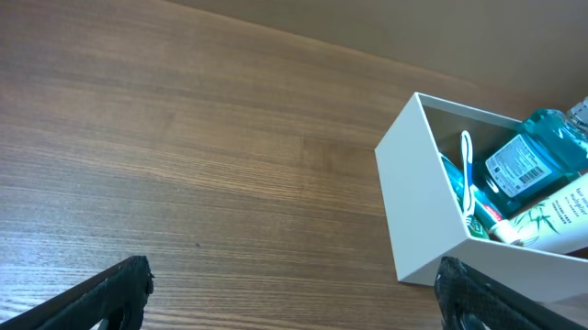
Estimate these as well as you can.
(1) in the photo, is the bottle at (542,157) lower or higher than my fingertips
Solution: higher
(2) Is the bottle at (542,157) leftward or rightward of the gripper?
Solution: right
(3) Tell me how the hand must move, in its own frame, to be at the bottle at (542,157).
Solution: 275 millimeters right, then 63 millimeters down, then 229 millimeters forward
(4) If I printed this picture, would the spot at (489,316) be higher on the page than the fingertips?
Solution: no
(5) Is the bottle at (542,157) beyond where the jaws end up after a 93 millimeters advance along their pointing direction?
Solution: yes
